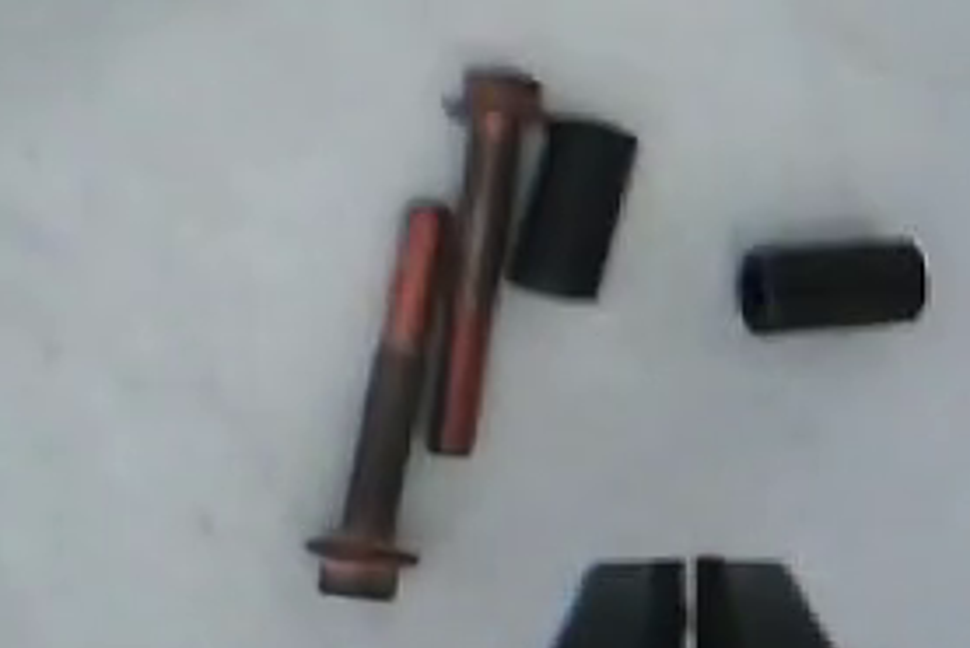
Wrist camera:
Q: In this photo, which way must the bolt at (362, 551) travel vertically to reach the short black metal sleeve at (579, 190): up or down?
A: up
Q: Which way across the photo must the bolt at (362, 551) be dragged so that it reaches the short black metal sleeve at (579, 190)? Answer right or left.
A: right
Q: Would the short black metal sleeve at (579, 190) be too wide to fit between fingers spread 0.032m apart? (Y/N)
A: N
